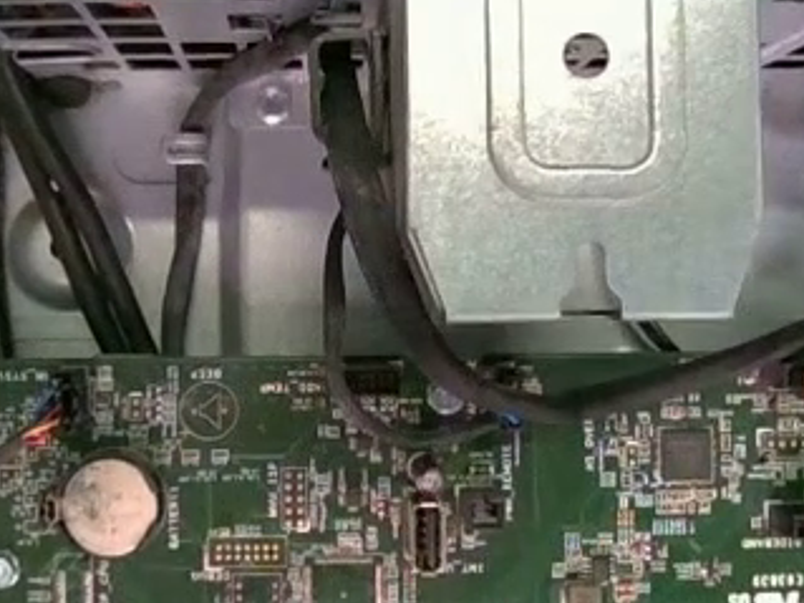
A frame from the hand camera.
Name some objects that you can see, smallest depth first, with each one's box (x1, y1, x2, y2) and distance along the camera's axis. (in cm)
- black cable: [161, 20, 325, 356]; 18.1 cm
- black cable: [323, 217, 502, 449]; 21.1 cm
- black cable: [0, 58, 156, 353]; 21.5 cm
- silver screw: [257, 83, 292, 126]; 22.4 cm

